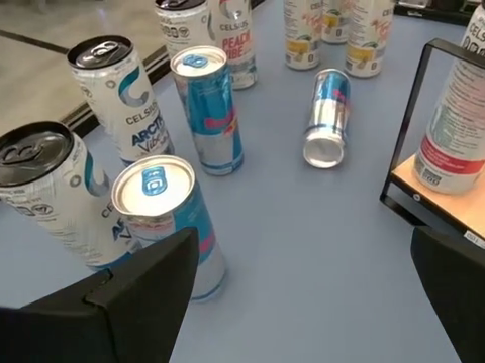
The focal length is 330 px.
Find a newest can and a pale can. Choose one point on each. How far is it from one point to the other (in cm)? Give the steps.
Newest can: at (40, 171), depth ≈ 18.1 cm
Pale can: at (298, 61), depth ≈ 49.6 cm
Gap in the image plane ≈ 24.6 cm
Depth gap = 49.6 − 18.1 = 31.5 cm
Total distance = √(gap in the image plane² + depth gap²) = √(24.6² + 31.5²) = 40.0 cm
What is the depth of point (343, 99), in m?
0.39
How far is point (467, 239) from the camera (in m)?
0.29
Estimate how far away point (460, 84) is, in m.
0.23
